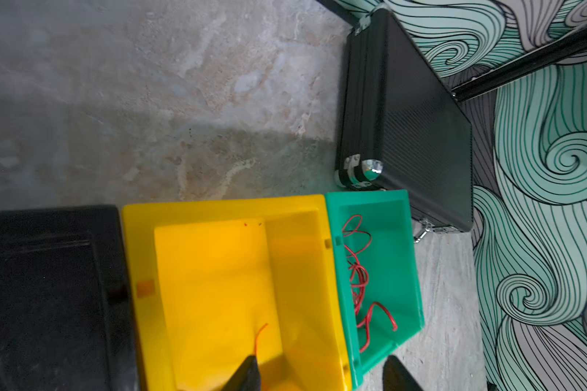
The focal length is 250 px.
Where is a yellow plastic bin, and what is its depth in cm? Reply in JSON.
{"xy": [232, 263], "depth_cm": 20.8}
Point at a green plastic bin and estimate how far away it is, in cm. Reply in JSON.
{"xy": [388, 260], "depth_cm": 27.9}
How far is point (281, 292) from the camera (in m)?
0.223
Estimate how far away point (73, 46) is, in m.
0.156
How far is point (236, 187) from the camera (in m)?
0.219
